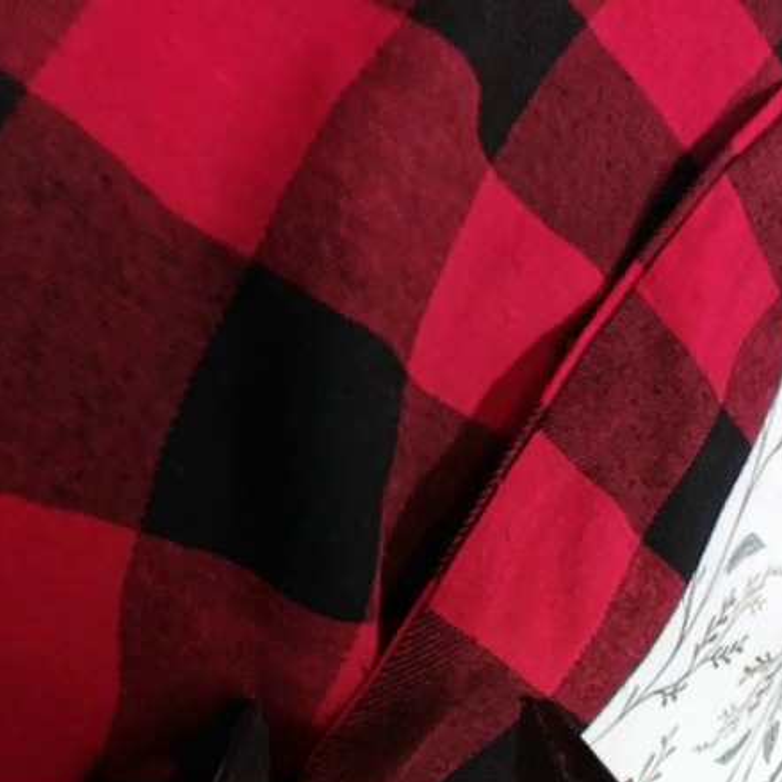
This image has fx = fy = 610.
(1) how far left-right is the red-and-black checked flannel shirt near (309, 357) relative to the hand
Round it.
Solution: 1 cm to the left
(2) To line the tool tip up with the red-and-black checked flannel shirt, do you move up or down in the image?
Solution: up
